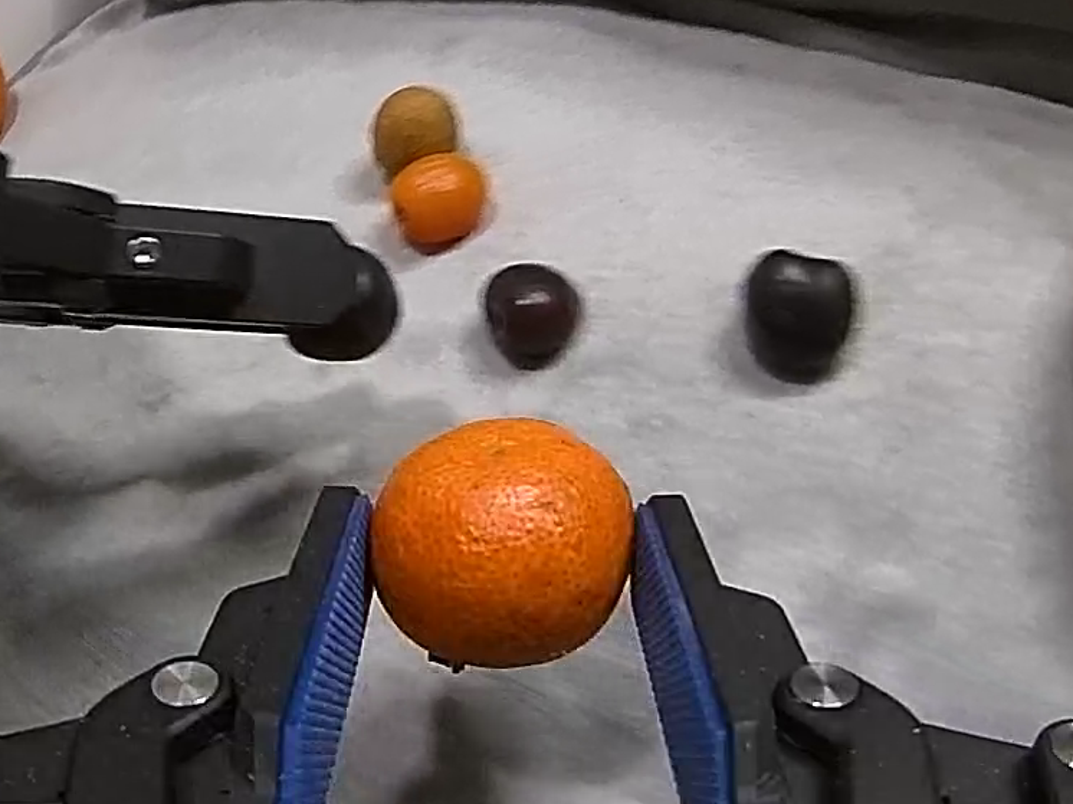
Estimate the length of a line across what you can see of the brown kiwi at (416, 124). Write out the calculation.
Actual size ≈ 2.7 cm
Opposite edges: (372, 143), (455, 108)
Apparent size = √((455 − 372)² + (143 − 108)²) = 90 px
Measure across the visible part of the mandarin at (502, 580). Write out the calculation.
Actual size ≈ 3.4 cm
Opposite edges: (502, 419), (502, 669)
Apparent size = 669 − 419 = 250 px
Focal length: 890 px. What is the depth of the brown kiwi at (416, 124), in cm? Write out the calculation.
Distance = focal length × actual size ÷ apparent size = 890 × 2.7 ÷ 90 = 26.7 cm
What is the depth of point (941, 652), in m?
0.141
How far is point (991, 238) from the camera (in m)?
0.206
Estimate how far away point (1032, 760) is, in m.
0.066
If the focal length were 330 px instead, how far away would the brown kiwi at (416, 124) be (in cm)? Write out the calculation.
Distance = focal length × actual size ÷ apparent size = 330 × 2.7 ÷ 90 = 9.9 cm
